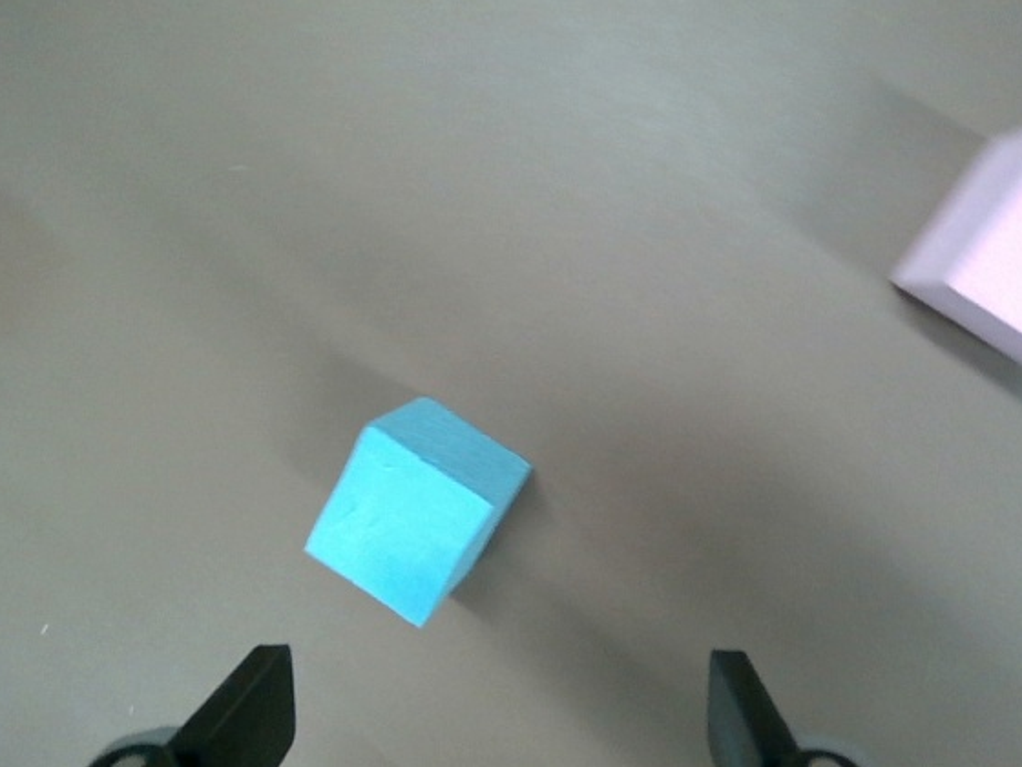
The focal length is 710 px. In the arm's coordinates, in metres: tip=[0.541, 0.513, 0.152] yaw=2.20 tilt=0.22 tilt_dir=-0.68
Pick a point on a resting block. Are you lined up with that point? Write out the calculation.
Resting block: pixel (426, 488)
Going straight down, the gripper lands at: (600, 480)
Gap right in the picture ≈ -0.059 m
Gap up in the picture ≈ 0.011 m
Picture right, in the arm's axes = (cos(yaw), sin(yaw)) = (cos(2.20), sin(2.20)) = (-0.589, 0.808)
Picture up, in the arm's axes = (-sin(yaw), cos(yaw)) = (-0.808, -0.589)
Move = gap right × picture right + gap up × picture up = -0.059 × (-0.589, 0.808) + 0.011 × (-0.808, -0.589) = (0.026, -0.054) m
New position = tip + move = (0.541, 0.513) + (0.026, -0.054) = (0.567, 0.459) m
Distance to move = √(0.026² + (-0.054)²) = 0.060 m
Lined up (within 0.02 m)? 0.060 ≥ 0.02, so no
